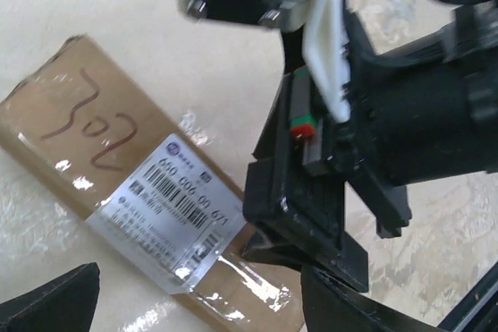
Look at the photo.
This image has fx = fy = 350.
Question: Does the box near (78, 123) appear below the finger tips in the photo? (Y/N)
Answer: N.

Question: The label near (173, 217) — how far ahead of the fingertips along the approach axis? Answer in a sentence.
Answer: Measured along the approach axis, the fingertips are short of the label near (173, 217) by 0.062 metres.

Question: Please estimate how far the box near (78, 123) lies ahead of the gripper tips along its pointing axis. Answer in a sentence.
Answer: Moving straight along its axis, the tool tip reaches the level of the box near (78, 123) after 0.089 metres.

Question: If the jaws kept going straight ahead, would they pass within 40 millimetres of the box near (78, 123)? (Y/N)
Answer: N

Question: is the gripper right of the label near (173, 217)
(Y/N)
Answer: Y

